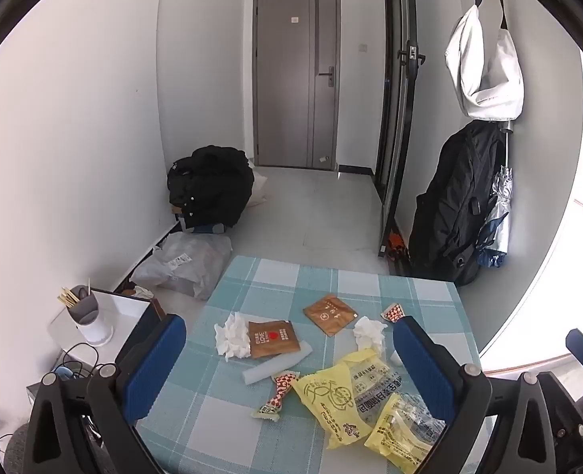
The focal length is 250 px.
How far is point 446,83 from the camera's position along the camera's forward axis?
0.665 meters

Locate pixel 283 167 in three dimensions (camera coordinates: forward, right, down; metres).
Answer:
(2.507, -0.080, -0.725)

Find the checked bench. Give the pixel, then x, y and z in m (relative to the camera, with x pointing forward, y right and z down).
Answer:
[272, 280], at (0.424, -0.034, 0.075)

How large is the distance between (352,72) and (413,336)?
249.2 cm

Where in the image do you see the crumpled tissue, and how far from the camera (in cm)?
[232,336], 29.3 cm

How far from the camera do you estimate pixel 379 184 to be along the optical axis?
82.50 inches

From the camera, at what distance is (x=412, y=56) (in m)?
0.672

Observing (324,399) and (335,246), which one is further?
(335,246)

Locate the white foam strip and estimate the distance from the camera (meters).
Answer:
(276,364), 0.277 meters

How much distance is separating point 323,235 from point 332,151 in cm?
134.0

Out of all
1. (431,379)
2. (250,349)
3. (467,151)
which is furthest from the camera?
(467,151)

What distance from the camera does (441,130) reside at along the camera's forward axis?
2.487ft

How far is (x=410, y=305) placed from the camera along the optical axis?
0.370m

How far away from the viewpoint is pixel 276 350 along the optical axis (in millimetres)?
292

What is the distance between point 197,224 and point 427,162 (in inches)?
43.73

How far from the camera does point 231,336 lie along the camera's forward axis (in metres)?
0.293

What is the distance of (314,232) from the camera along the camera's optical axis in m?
1.403

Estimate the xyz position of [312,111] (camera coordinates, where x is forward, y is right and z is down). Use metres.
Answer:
(2.203, 0.205, -1.236)

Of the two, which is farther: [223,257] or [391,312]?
[223,257]

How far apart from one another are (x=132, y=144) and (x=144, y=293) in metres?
0.646

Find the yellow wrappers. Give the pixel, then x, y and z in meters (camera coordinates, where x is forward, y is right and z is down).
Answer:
(337, 406), at (0.210, 0.050, 0.177)
